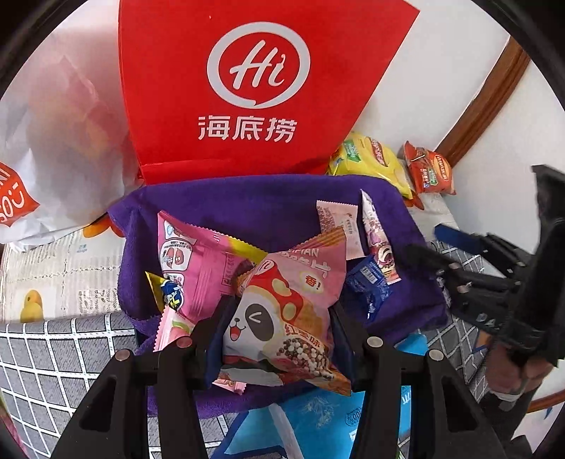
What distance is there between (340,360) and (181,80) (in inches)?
8.23

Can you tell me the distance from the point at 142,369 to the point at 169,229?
0.097m

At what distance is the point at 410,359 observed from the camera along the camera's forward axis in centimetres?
6.4

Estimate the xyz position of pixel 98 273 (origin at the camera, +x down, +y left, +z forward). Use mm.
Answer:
(29, 186, 166)

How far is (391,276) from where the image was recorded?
0.238 metres

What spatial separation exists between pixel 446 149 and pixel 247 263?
2.104 ft

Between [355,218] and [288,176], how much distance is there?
9.8 centimetres

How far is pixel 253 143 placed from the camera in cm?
20.2

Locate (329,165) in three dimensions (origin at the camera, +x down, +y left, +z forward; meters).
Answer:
(-0.112, -0.072, 0.283)

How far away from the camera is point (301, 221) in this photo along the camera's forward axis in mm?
249

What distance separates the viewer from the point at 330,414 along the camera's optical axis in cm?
11.5

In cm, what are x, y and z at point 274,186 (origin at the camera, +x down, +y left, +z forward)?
(-6.6, 0.4, 23.9)

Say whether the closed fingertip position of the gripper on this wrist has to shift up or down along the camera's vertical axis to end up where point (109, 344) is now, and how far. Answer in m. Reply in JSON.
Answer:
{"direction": "down", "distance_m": 0.053}

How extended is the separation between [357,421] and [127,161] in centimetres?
32.9

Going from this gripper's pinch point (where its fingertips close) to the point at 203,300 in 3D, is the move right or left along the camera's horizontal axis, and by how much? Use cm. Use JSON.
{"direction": "left", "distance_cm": 4.6}

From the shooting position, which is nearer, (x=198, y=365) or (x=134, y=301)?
(x=198, y=365)

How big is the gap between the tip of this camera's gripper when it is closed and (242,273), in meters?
0.031

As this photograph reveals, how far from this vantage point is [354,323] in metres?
0.086

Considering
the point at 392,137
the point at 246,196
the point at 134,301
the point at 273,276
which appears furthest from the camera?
the point at 392,137

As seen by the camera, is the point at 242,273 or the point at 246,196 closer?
the point at 242,273

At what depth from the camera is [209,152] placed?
0.652 feet

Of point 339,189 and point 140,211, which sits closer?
point 140,211

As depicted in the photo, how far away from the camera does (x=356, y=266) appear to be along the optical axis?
0.754ft

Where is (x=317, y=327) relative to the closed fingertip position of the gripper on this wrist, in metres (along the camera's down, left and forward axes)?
(0.000, -0.017, -0.044)

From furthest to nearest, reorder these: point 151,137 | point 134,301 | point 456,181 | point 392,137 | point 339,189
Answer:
point 456,181 → point 392,137 → point 339,189 → point 151,137 → point 134,301

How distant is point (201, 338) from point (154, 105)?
179 millimetres

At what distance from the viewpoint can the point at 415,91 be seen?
276mm
